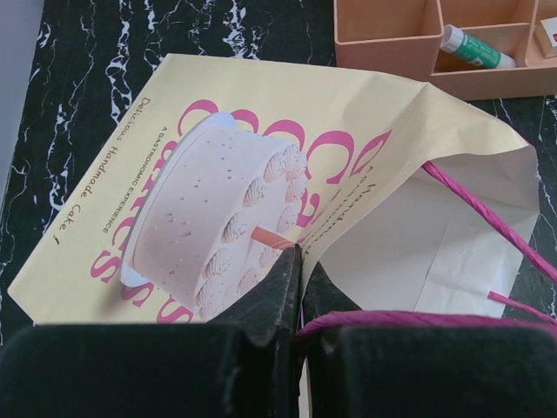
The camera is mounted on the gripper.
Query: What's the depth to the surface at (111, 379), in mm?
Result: roughly 32 mm
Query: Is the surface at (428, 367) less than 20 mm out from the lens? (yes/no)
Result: no
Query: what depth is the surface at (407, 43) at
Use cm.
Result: roughly 29 cm
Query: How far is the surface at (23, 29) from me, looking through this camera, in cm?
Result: roughly 49 cm
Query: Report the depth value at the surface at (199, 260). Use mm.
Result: roughly 145 mm
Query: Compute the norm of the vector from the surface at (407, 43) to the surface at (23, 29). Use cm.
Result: roughly 48 cm
